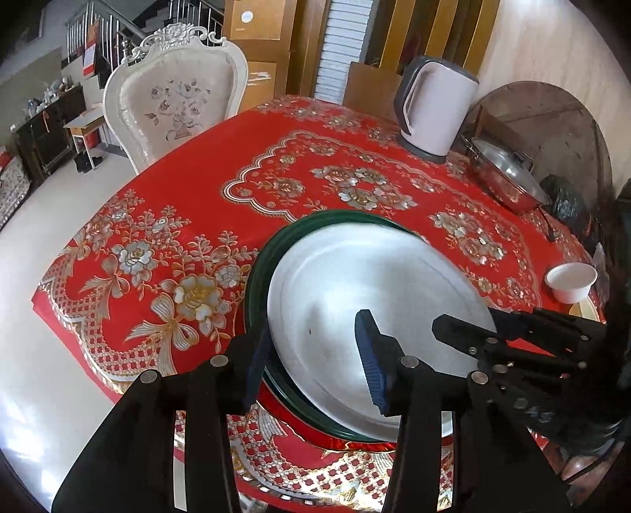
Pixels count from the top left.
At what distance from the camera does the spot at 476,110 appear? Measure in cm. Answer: 73.5 cm
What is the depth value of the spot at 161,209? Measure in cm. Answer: 27.9 cm
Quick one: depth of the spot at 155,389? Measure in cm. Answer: 6.0 cm
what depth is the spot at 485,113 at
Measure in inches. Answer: 27.2 in
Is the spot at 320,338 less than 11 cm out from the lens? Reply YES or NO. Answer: NO
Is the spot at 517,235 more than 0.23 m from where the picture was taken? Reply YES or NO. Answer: YES
